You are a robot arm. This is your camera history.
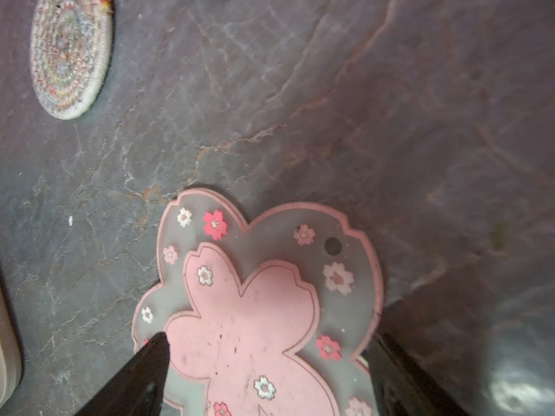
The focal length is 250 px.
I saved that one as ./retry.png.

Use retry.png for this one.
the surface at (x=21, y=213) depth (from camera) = 22.8 centimetres
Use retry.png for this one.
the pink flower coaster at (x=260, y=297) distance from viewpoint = 11.7 centimetres
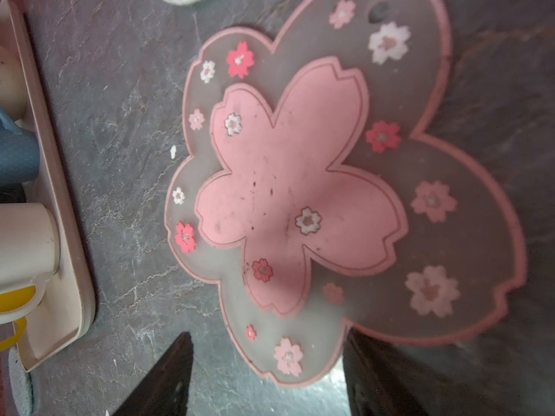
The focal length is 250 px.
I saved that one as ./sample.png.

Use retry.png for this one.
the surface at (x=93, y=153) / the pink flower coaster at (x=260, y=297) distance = 15.6 centimetres
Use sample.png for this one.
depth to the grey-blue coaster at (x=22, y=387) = 37.4 centimetres
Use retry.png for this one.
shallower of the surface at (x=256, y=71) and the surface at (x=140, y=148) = the surface at (x=256, y=71)
